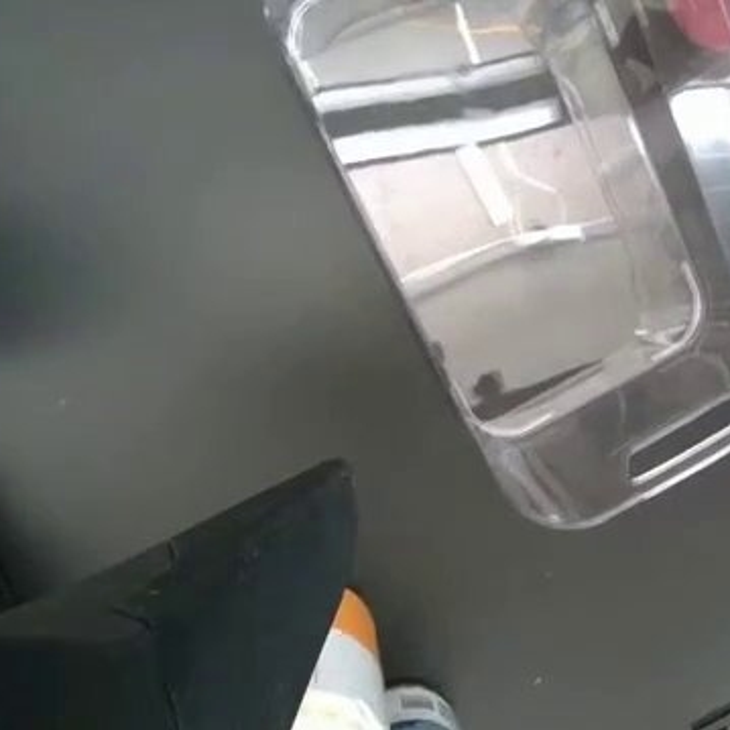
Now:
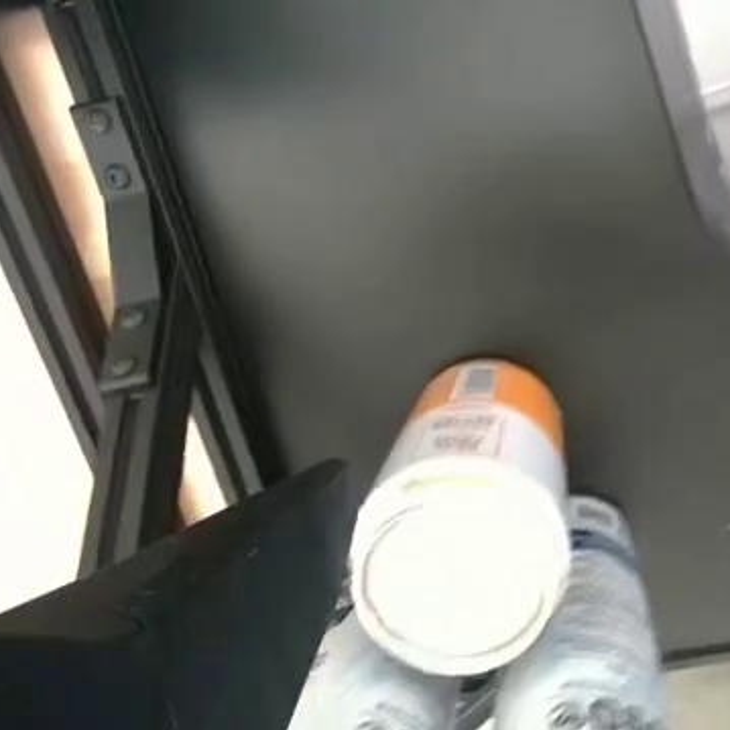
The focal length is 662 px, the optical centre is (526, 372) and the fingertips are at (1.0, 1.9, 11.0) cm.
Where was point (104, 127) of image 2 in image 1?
out of view
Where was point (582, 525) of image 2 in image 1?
[406, 716]
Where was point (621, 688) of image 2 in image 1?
out of view
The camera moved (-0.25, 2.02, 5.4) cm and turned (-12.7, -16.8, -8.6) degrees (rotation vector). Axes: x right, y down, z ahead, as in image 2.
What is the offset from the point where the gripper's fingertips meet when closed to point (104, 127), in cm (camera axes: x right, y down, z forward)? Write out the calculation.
Same point in image 1: out of view, so can't triangulate
Estimated depth ≈ 24.5 cm
Right of the camera ≈ -15.8 cm
Down from the camera ≈ -9.2 cm
Offset = (right, down, depth) − fingertips = (-15.8, -9.2, 24.5) − (1.0, 1.9, 11.0) = (-16.8, -11.1, 13.5) cm
Between the fingers? no
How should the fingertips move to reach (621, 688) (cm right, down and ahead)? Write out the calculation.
Same point in image 1: out of view, so can't triangulate
Estimated depth ≈ 19.1 cm
Right of the camera = (x − centre x) × depth ÷ focal length = (621 − 526) × 19.1 ÷ 662 = 2.7 cm
Down from the camera = (y − centre y) × depth ÷ focal length = (688 − 372) × 19.1 ÷ 662 = 9.1 cm
Offset = (right, down, depth) − fingertips = (2.7, 9.1, 19.1) − (1.0, 1.9, 11.0) = (1.7, 7.2, 8.1) cm
Between the fingers? no
